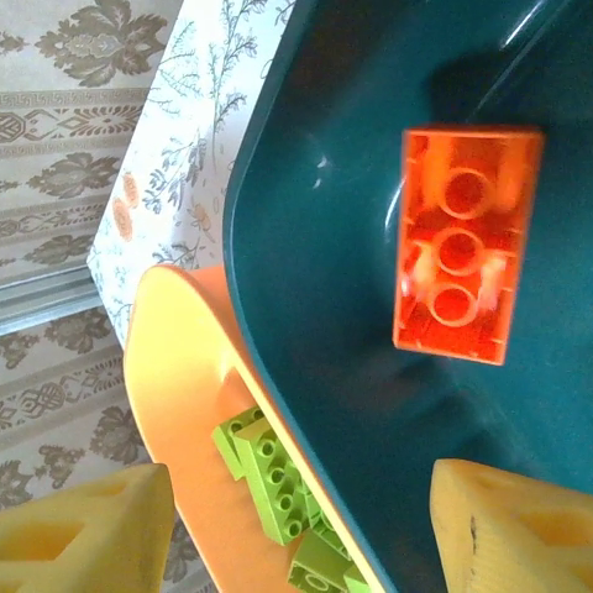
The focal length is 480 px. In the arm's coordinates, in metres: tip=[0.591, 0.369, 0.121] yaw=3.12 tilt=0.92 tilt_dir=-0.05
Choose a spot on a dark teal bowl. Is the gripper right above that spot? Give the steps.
Dark teal bowl: at (584, 394)
Going straight down, the gripper lands at: (543, 334)
Gap right in the picture ≈ 0.014 m
Gap up in the picture ≈ -0.014 m
Picture right, in the arm's axes = (cos(yaw), sin(yaw)) = (cos(3.12), sin(3.12)) = (-1.000, 0.022)
Picture up, in the arm's axes = (-sin(yaw), cos(yaw)) = (-0.022, -1.000)
Move = gap right * picture right + gap up * picture up = 0.014 * (-1.000, 0.022) + (-0.014) * (-0.022, -1.000) = (-0.014, 0.014) m
New position = tip + move = (0.591, 0.369) + (-0.014, 0.014) = (0.577, 0.383) m
Length of the move = sqrt((-0.014)^2 + 0.014^2) = 0.01980 m
Lined up (within 0.02 m)? 0.01980 < 0.02, so yes
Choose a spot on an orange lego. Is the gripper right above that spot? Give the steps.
Orange lego: at (470, 178)
Going straight down, the gripper lands at: (543, 334)
Gap right in the picture ≈ -0.016 m
Gap up in the picture ≈ 0.048 m
Picture right, in the arm's axes = (cos(yaw), sin(yaw)) = (cos(3.12), sin(3.12)) = (-1.000, 0.022)
Picture up, in the arm's axes = (-sin(yaw), cos(yaw)) = (-0.022, -1.000)
Move = gap right * picture right + gap up * picture up = -0.016 * (-1.000, 0.022) + 0.048 * (-0.022, -1.000) = (0.015, -0.048) m
New position = tip + move = (0.591, 0.369) + (0.015, -0.048) = (0.606, 0.321) m
Length of the move = sqrt(0.015^2 + (-0.048)^2) = 0.050 m
Lined up (within 0.02 m)? 0.050 >= 0.02, so no
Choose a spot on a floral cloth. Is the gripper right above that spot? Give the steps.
Floral cloth: at (162, 219)
Going straight down, the gripper lands at: (543, 334)
Gap right in the picture ≈ -0.263 m
Gap up in the picture ≈ -0.016 m (as if seen from straight overhead; perspective puts the point's pixel above the landing spot)
Picture right, in the arm's axes = (cos(yaw), sin(yaw)) = (cos(3.12), sin(3.12)) = (-1.000, 0.022)
Picture up, in the arm's axes = (-sin(yaw), cos(yaw)) = (-0.022, -1.000)
Move = gap right * picture right + gap up * picture up = -0.263 * (-1.000, 0.022) + (-0.016) * (-0.022, -1.000) = (0.263, 0.010) m
New position = tip + move = (0.591, 0.369) + (0.263, 0.010) = (0.854, 0.379) m
Length of the move = sqrt(0.263^2 + 0.010^2) = 0.263 m
Lined up (within 0.02 m)? 0.263 >= 0.02, so no
